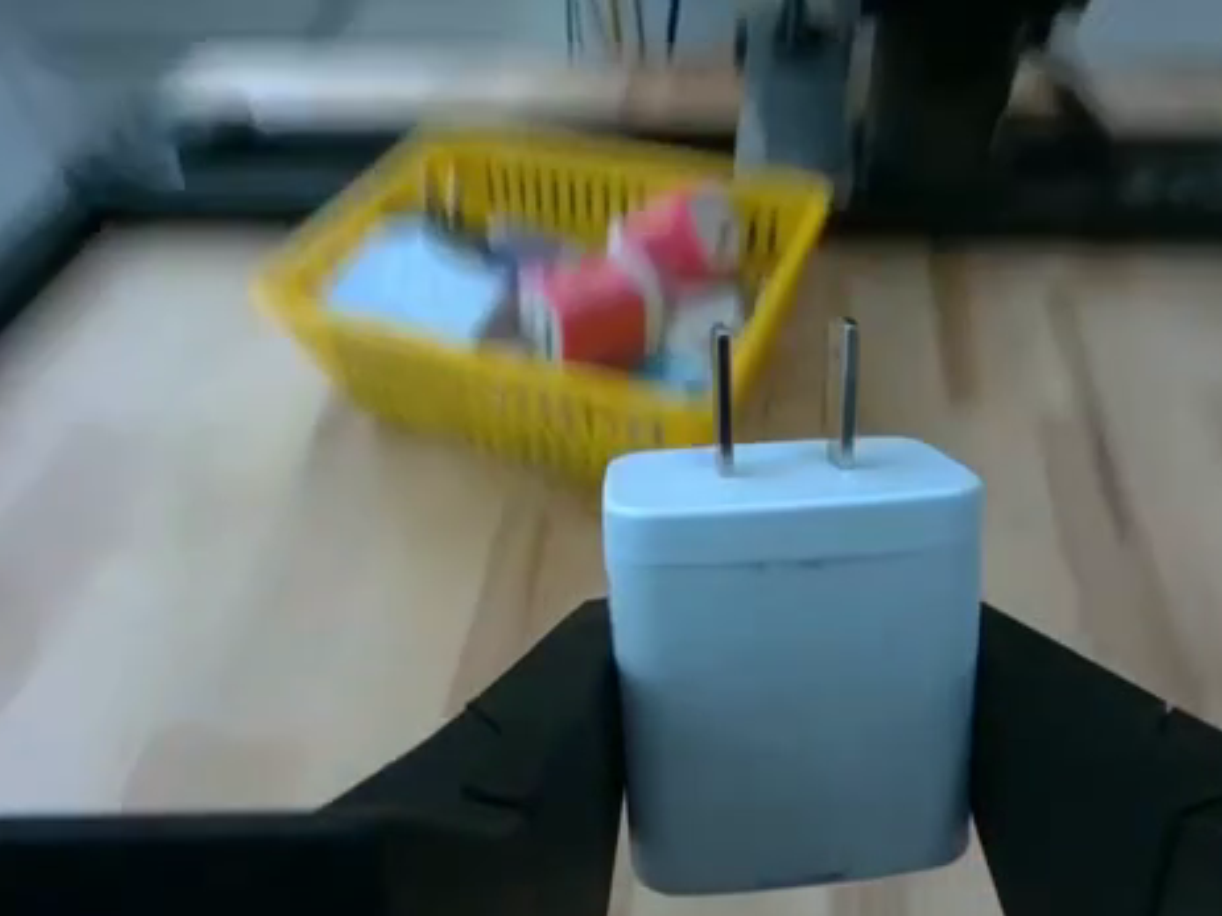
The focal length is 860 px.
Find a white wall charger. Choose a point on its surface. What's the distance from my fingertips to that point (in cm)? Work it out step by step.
Where the fingertips would meet: at (799, 632), depth ≈ 11.0 cm
White wall charger: at (790, 658), depth ≈ 8.4 cm
Ahead = object depth - fingertip depth = 8.4 - 11.0 = -2.6 cm
Right of the fingertips ≈ -0.3 cm
Down from the fingertips ≈ -0.2 cm
Distance = sqrt(ahead^2 + right^2 + down^2) = sqrt((-2.6)^2 + (-0.3)^2 + (-0.2)^2) = 2.6 cm
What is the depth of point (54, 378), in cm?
30.7
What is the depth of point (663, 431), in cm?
23.1
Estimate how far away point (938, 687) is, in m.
0.086
